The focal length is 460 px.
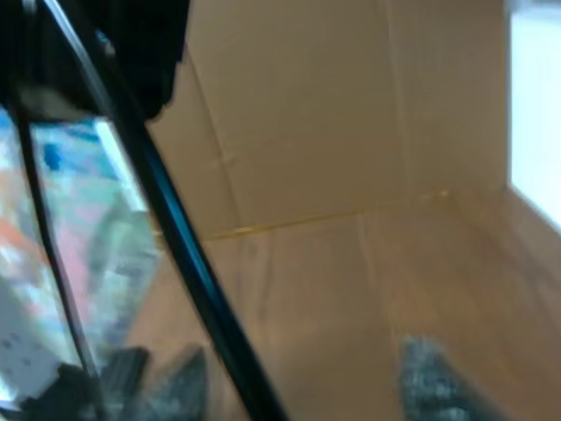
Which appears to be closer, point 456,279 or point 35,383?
point 35,383

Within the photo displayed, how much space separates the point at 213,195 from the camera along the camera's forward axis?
3.444 ft

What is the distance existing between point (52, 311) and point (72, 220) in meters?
0.283

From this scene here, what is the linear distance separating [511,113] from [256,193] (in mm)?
564

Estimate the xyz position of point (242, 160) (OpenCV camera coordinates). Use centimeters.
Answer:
(-8.2, -11.0, 100.6)

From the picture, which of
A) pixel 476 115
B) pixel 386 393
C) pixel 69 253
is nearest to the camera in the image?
pixel 386 393

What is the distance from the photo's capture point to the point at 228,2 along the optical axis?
2.830 ft

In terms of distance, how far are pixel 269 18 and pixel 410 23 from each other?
26.6 centimetres

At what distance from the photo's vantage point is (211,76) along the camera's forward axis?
3.040 ft

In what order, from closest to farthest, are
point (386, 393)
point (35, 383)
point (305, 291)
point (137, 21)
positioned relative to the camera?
point (137, 21) < point (35, 383) < point (386, 393) < point (305, 291)

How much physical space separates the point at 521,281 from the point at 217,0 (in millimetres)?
730

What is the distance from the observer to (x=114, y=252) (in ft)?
3.758

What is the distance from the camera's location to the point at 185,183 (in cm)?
104.3

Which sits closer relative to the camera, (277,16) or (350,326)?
(350,326)

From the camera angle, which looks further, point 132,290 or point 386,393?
point 132,290

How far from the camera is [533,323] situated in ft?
2.050

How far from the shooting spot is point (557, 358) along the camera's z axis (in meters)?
0.564

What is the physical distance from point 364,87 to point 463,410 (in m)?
0.907

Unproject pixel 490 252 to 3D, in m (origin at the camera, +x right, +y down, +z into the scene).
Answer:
(0.374, 0.075, 0.792)

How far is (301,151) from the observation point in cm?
98.8

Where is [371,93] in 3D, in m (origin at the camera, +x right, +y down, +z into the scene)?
(0.184, -0.237, 0.920)

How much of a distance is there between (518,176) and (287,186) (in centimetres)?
49.6

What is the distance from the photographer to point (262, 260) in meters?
0.949
